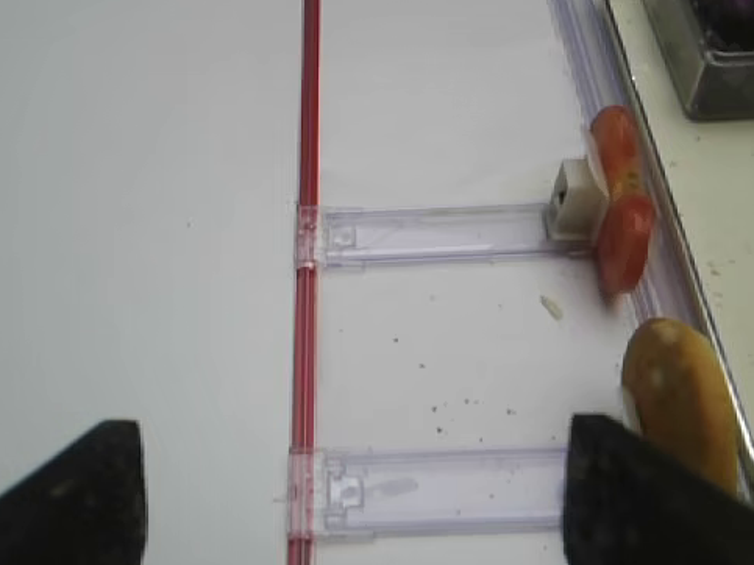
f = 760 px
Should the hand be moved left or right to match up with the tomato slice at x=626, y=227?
right
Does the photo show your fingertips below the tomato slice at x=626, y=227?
yes
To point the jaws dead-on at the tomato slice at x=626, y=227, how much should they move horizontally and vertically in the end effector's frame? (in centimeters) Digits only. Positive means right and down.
(12.4, 2.6)
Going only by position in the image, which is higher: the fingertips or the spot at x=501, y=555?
the fingertips
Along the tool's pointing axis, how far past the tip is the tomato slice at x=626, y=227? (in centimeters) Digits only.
22.4
